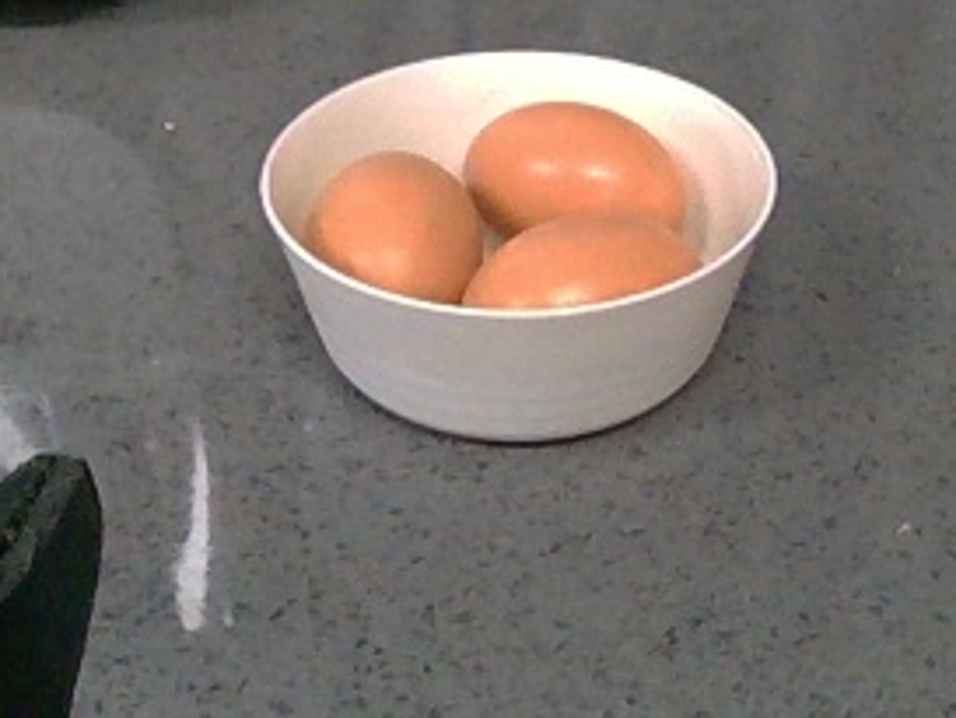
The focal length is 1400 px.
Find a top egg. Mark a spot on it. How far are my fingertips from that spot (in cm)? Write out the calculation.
Where the fingertips would meet: at (637, 495), depth: about 10.0 cm
Top egg: at (548, 162), depth: about 34.3 cm
Ahead = object depth - fingertip depth = 34.3 - 10.0 = 24.3 cm
Right of the fingertips: about -0.3 cm
Down from the fingertips: about -2.7 cm
Total distance = sqrt(ahead^2 + right^2 + down^2) = sqrt(24.3^2 + (-0.3)^2 + (-2.7)^2) = 24.5 cm
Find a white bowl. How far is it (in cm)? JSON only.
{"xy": [463, 373], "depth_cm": 29.0}
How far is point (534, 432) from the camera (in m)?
0.302
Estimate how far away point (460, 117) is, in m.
0.368
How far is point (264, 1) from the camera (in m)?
0.524
